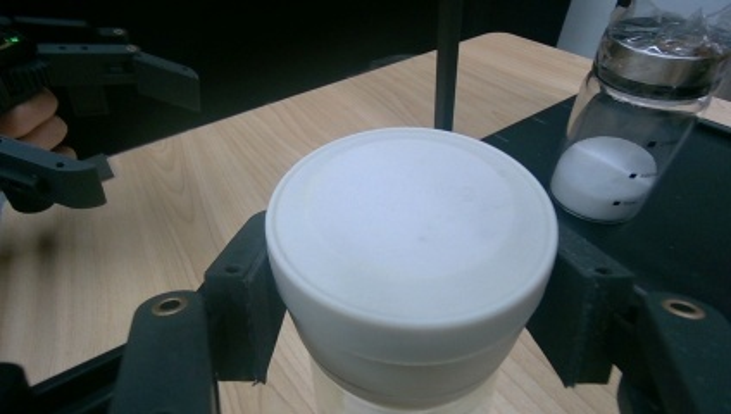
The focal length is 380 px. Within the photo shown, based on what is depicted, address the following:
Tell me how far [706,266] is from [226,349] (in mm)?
257

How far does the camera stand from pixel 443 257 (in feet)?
0.227

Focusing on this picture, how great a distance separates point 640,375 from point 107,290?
0.917 ft

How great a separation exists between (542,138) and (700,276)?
6.35 inches

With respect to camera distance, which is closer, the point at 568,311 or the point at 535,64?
the point at 568,311

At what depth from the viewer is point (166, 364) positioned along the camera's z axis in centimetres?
5.2

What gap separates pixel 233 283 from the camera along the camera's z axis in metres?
0.069

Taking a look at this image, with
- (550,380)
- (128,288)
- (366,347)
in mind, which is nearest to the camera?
(366,347)

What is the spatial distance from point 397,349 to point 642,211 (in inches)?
10.01

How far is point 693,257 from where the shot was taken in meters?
0.214

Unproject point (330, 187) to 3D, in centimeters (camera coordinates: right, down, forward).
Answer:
(-0.8, -0.4, 8.3)

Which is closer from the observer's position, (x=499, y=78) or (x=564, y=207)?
(x=564, y=207)

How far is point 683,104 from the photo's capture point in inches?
7.49

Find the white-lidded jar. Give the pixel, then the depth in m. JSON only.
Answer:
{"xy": [412, 250], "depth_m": 0.070}

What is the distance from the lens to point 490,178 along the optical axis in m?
0.084

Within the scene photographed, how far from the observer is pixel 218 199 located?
30.8cm

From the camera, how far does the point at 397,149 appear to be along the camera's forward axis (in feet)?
0.303

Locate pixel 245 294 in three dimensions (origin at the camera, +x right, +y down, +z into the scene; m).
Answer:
(-0.022, 0.016, 0.069)
